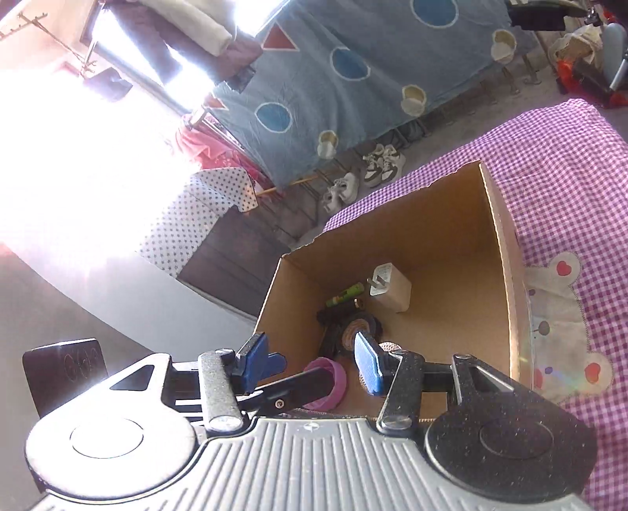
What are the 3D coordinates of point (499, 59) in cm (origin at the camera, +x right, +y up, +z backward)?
(84.0, 93.5, -86.3)

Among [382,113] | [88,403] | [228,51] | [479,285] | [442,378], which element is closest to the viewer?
[88,403]

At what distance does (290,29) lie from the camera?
1.03 metres

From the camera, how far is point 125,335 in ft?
2.64

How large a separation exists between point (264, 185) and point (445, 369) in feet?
6.18

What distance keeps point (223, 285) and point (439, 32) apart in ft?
4.80

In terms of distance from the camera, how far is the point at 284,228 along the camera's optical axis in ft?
6.20

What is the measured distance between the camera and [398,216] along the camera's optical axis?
303 mm

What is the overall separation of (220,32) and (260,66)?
56.4 cm

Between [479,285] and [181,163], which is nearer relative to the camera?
[479,285]

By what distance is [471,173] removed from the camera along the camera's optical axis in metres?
0.23

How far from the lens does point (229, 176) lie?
1309mm

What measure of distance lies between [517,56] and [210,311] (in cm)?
177.5

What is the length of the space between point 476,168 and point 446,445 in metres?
0.24

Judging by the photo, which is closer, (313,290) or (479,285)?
(479,285)

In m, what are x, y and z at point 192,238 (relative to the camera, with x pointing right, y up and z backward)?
(-0.483, 0.121, -1.128)

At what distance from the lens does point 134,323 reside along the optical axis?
0.84 meters

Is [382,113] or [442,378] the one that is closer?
[442,378]

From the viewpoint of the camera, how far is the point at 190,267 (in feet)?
3.64

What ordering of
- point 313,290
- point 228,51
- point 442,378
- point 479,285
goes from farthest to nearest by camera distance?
point 228,51, point 313,290, point 479,285, point 442,378

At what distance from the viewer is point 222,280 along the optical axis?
1203mm

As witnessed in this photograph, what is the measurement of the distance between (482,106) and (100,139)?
2279 mm

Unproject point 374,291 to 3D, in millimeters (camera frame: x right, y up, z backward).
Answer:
(72, -26, -332)
